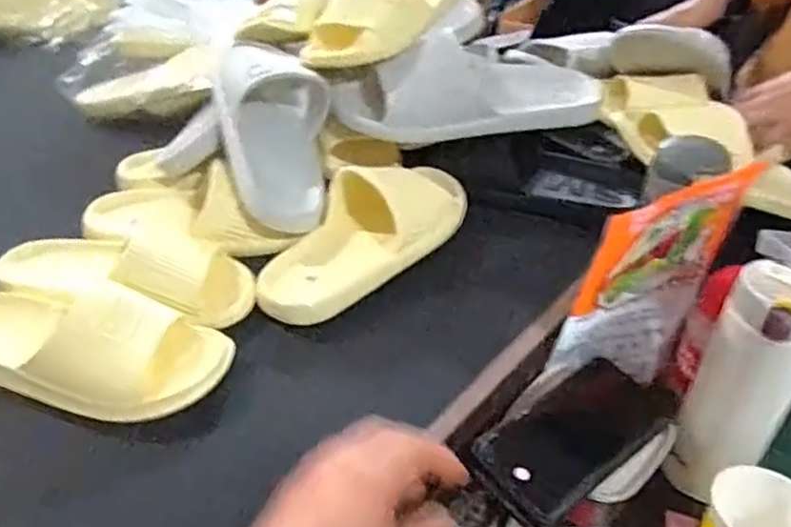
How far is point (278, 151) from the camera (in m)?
0.677
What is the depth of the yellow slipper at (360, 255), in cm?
65.2
